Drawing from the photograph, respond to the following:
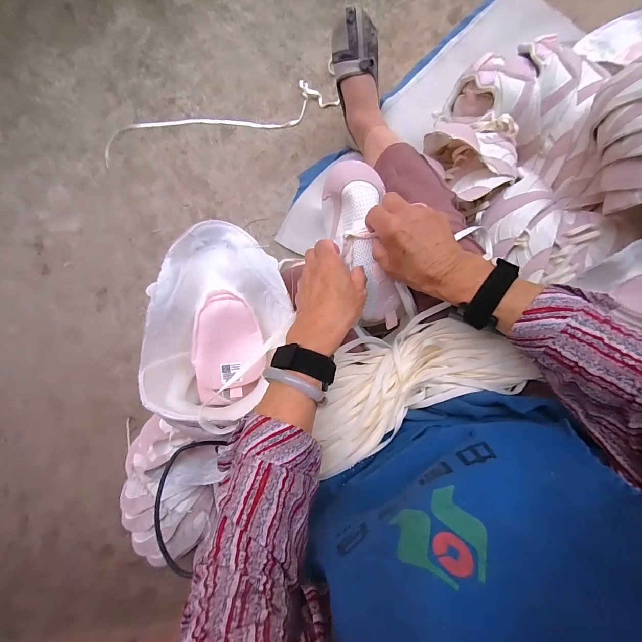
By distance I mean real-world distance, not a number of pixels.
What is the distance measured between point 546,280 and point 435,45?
58.0cm

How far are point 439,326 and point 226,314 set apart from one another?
0.259m

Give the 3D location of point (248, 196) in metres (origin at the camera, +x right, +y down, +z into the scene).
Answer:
(-0.177, -0.306, 0.807)

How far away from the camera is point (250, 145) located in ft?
2.654

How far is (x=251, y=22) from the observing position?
2.642ft

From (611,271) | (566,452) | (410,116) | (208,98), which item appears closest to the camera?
(566,452)

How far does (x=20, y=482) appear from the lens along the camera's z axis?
0.911 m

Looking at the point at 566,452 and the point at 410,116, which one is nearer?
the point at 566,452

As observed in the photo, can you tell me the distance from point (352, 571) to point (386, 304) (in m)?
0.285

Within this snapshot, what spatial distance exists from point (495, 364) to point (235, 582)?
313 millimetres

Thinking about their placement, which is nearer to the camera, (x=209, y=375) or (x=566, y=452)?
(x=566, y=452)

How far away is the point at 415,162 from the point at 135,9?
0.908 metres

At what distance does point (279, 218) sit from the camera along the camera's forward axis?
0.801 meters

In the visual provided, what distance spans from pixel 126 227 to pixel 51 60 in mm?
517

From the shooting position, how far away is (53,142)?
2.860 ft

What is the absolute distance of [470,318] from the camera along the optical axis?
0.312m

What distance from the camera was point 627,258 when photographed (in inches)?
18.79

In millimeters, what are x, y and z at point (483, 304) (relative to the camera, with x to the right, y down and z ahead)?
(145, -15, 295)

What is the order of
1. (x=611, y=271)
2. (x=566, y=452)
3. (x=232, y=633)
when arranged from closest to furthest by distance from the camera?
1. (x=232, y=633)
2. (x=566, y=452)
3. (x=611, y=271)

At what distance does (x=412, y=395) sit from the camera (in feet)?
1.268

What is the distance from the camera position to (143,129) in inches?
33.69

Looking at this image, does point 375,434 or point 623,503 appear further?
point 375,434

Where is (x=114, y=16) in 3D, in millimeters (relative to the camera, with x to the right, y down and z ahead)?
(-540, -797, 864)
